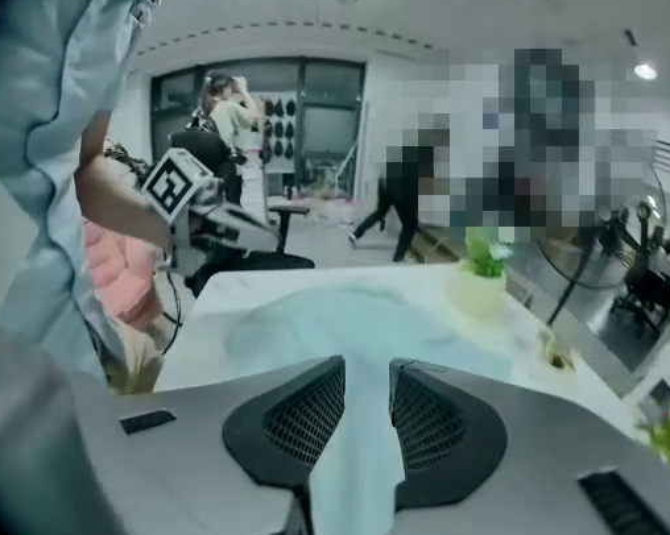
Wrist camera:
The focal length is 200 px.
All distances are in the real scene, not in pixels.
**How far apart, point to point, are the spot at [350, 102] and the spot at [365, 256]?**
2409 millimetres.

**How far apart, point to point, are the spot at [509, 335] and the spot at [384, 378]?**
274 millimetres.

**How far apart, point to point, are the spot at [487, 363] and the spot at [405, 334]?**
147 millimetres.

